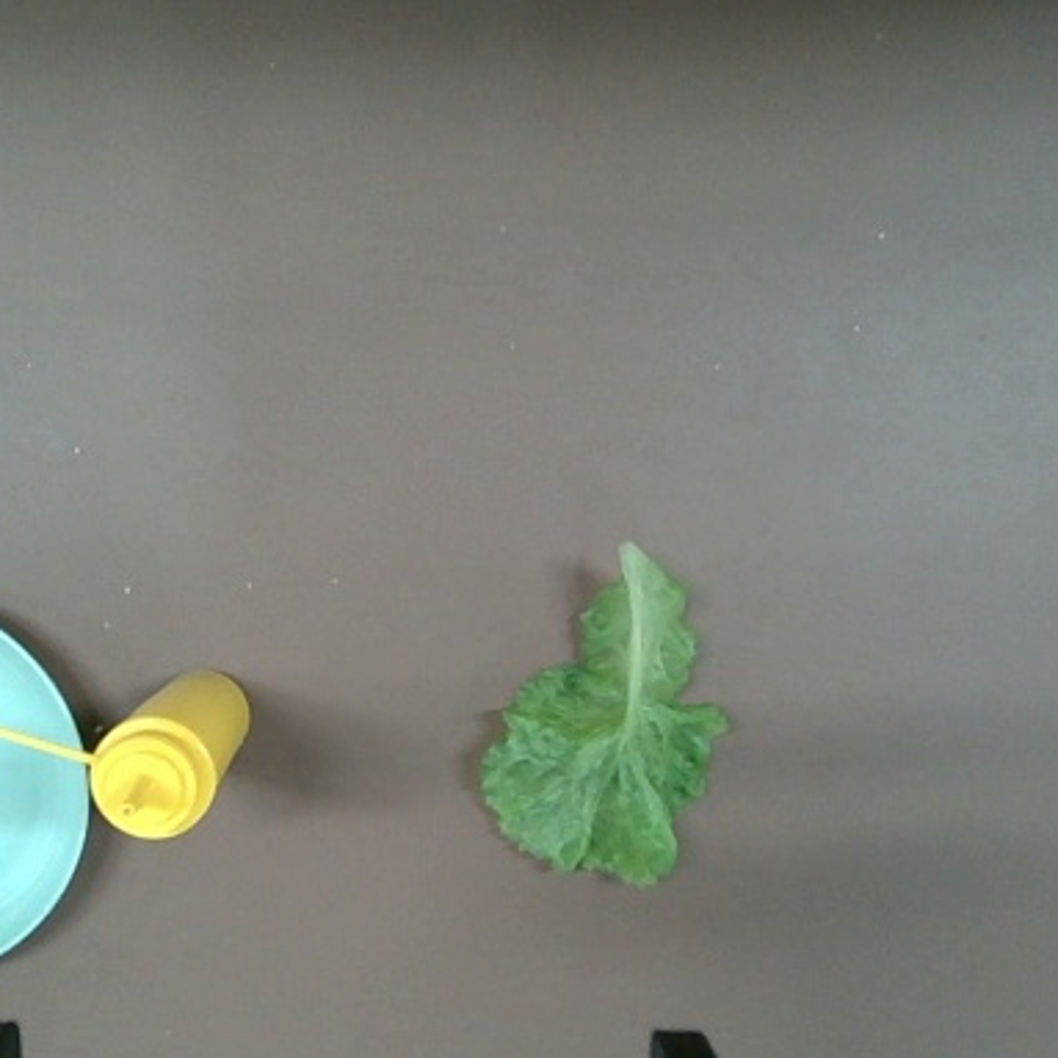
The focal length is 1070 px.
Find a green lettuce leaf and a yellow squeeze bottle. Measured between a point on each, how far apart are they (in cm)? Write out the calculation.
Green lettuce leaf: pixel (603, 755), depth ≈ 53.2 cm
Yellow squeeze bottle: pixel (161, 763), depth ≈ 39.3 cm
Gap across the image ≈ 18.7 cm
Depth gap = 53.2 - 39.3 = 13.9 cm
Straight-line distance = sqrt(gap across the image^2 + depth gap^2) = sqrt(18.7^2 + 13.9^2) = 23.3 cm
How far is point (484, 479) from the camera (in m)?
0.534
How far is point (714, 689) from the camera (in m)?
0.552
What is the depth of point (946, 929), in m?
0.573
